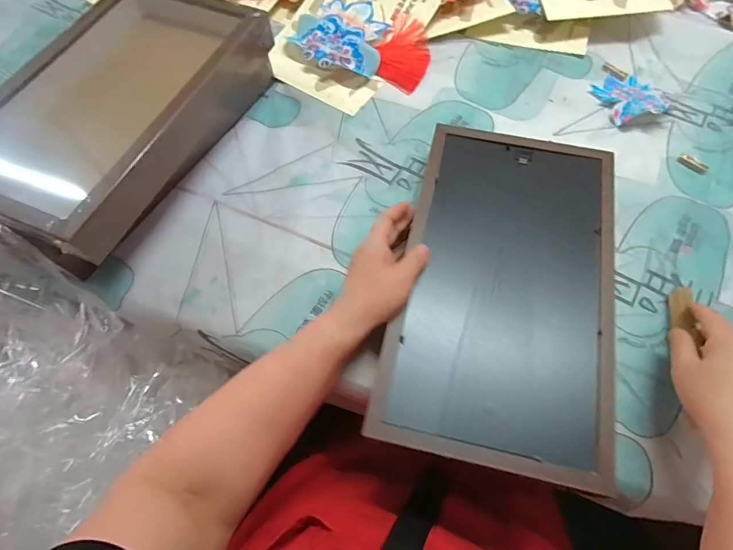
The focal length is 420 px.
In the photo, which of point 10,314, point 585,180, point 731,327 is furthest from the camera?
point 10,314

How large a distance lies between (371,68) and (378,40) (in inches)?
2.02

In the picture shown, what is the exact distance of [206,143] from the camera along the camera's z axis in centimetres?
52.4

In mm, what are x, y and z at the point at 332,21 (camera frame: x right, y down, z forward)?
(-46, -351, 595)

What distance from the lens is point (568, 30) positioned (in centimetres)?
61.3

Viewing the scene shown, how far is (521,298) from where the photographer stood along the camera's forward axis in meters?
0.394

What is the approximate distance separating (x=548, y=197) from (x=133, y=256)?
45.3 cm

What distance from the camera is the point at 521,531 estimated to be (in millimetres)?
446

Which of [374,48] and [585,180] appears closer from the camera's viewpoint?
[585,180]

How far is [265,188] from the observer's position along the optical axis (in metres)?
0.511

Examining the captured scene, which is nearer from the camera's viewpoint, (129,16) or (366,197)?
(366,197)

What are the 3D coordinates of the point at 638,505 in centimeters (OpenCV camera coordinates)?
(23.8, 20.1, 35.5)

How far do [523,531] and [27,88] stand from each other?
72.1cm

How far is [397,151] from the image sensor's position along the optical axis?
52.8cm

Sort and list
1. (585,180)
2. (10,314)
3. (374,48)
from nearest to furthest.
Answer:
(585,180) < (10,314) < (374,48)

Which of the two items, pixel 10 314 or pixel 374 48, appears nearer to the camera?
pixel 10 314

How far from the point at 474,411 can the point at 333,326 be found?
0.138 meters

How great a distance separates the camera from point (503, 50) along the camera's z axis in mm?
612

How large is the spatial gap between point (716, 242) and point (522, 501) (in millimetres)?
369

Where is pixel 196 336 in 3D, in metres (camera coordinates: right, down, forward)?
(-0.174, 0.064, 0.444)

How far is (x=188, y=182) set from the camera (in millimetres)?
515

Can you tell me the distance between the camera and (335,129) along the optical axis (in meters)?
0.546

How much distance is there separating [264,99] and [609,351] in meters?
0.507
